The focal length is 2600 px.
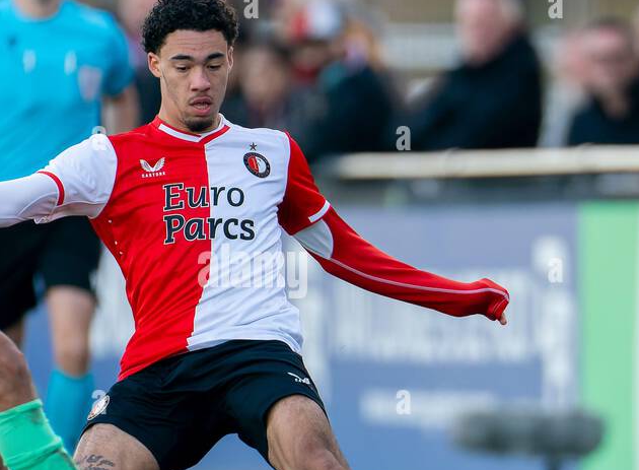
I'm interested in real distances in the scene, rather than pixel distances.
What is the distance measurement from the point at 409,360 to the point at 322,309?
24.6 inches

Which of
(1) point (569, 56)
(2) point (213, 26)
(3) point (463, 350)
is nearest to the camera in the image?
(2) point (213, 26)

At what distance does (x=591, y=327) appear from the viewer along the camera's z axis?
492 inches

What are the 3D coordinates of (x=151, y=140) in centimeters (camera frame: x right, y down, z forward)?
(-47, -27, 734)

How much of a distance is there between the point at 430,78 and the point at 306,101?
4721mm

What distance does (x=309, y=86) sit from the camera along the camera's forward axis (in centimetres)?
1480

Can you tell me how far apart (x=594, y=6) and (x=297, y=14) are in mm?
4465

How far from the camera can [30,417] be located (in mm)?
6562

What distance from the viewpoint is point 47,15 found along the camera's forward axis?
34.9ft

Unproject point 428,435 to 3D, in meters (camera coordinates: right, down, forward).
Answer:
(0.55, 1.01, 13.12)

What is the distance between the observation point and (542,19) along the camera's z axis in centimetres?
1920

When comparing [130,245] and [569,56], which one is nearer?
[130,245]

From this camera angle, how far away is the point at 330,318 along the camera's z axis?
44.1 feet

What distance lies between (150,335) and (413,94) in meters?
11.9

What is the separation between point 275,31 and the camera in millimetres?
15483

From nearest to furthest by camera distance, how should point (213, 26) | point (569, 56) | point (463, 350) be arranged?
point (213, 26)
point (463, 350)
point (569, 56)

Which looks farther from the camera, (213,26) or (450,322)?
(450,322)

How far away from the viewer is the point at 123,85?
35.0 ft

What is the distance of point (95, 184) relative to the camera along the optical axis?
725cm

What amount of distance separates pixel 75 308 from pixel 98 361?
371 cm

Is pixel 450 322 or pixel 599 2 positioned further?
pixel 599 2

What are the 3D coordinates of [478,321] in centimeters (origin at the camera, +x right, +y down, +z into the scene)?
(78, 43, 1282)

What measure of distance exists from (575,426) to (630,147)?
63.5 inches
